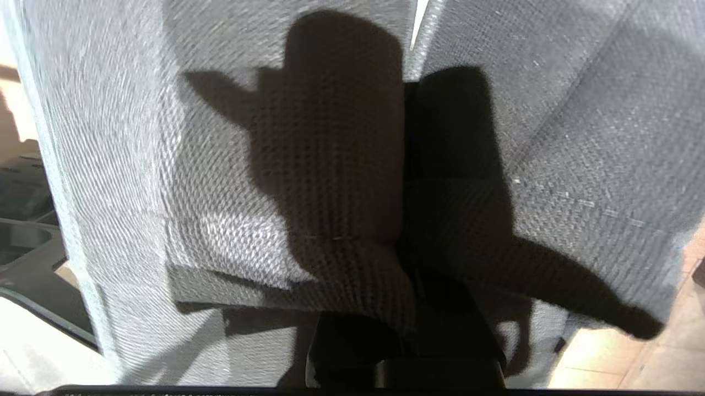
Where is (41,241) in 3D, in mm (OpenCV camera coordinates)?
(-235, 32, 264)

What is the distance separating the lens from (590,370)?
56.2 centimetres

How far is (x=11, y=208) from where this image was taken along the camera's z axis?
322mm

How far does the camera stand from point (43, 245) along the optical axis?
0.257m

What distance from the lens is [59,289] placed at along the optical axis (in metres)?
0.236

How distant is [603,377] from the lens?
568 millimetres

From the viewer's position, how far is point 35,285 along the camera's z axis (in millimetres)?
227

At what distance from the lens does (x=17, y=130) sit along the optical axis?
421 millimetres

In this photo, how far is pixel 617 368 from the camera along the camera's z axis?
0.560m

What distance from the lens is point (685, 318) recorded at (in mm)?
521
